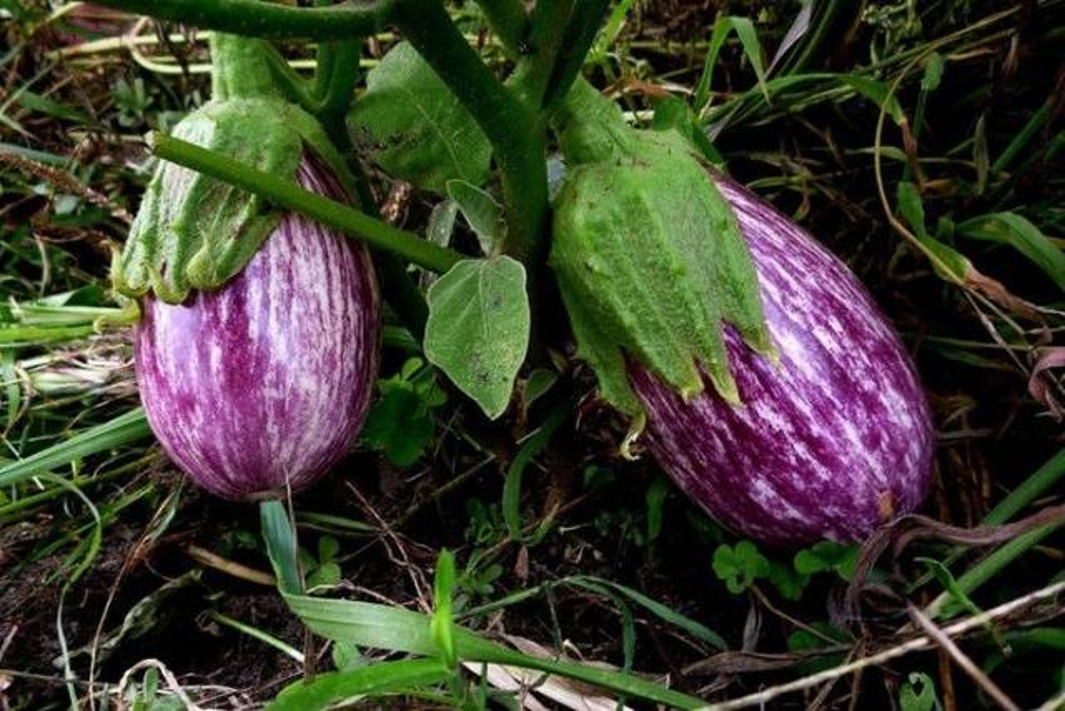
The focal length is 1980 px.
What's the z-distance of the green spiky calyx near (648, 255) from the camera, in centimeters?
~62.5 cm
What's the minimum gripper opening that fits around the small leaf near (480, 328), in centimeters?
~3.2 cm
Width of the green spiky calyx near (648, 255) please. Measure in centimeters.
~6.0 cm
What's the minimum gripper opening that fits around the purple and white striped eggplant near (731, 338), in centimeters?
~9.1 cm
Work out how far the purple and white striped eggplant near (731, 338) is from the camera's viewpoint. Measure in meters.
~0.633 m
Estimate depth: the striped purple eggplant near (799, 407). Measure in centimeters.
~63.2 cm
